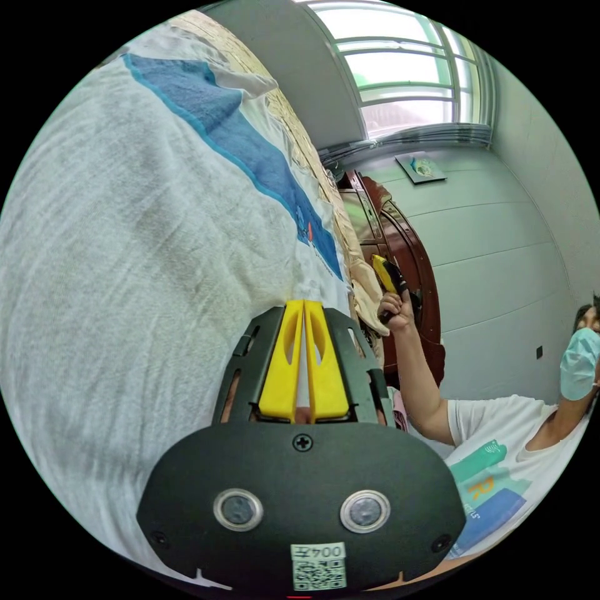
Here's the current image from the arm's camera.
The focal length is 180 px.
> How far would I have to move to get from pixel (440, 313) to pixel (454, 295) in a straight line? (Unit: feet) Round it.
1ft
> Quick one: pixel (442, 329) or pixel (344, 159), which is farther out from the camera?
pixel (344, 159)
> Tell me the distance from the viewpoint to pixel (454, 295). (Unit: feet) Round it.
5ft
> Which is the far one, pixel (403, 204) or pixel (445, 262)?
pixel (403, 204)
